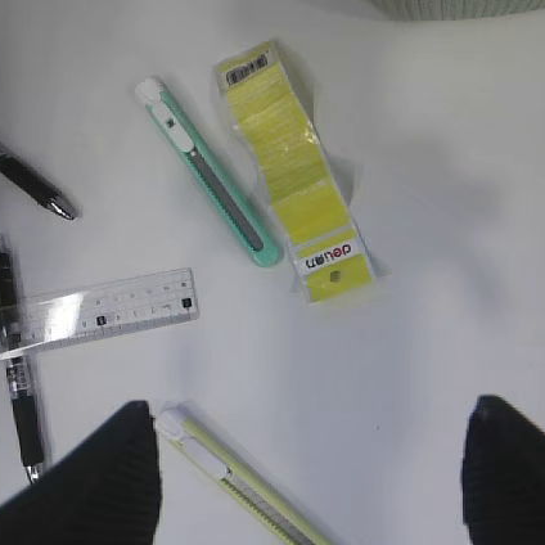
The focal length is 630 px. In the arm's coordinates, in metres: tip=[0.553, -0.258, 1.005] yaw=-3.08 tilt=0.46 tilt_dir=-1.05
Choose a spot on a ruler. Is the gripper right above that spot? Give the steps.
Ruler: at (153, 301)
Spot straight below the gripper: (387, 326)
Offset right in the picture: about -0.131 m
Offset up in the picture: about 0.013 m
Picture right, in the arm's axes = (cos(yaw), sin(yaw)) = (cos(-3.08), sin(-3.08)) = (-0.998, -0.062)
Picture up, in the arm's axes = (-sin(yaw), cos(yaw)) = (0.062, -0.998)
Move = offset right * picture right + offset up * picture up = -0.131 * (-0.998, -0.062) + 0.013 * (0.062, -0.998) = (0.132, -0.005) m
Target = tip + move = (0.553, -0.258) + (0.132, -0.005) = (0.685, -0.263) m
Length of the move = sqrt(0.132^2 + (-0.005)^2) = 0.132 m
Lined up (within 0.02 m)? 0.132 >= 0.02, so no
